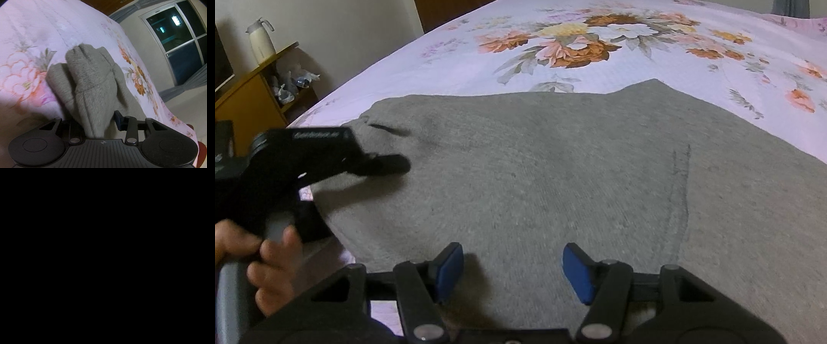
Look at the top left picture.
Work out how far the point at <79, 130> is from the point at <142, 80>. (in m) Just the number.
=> 0.533
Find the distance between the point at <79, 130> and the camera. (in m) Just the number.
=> 0.075
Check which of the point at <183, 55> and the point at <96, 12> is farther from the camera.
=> point at <183, 55>
